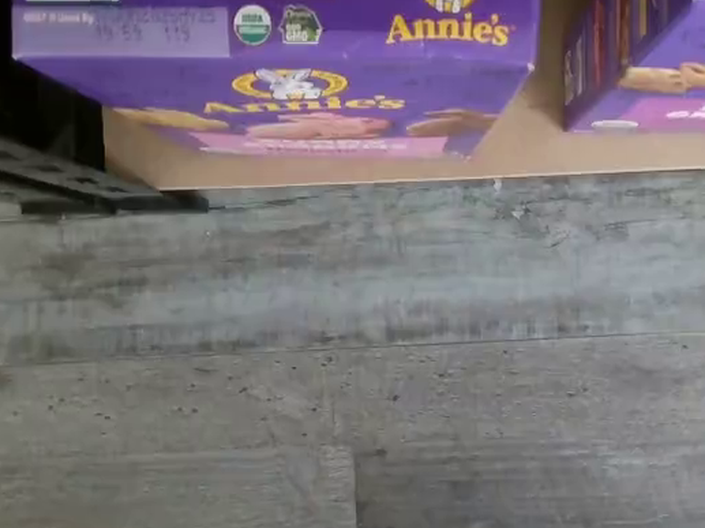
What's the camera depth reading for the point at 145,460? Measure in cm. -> 49.4cm
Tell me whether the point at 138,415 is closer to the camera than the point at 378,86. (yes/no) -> no
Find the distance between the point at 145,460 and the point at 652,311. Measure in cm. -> 31.1cm
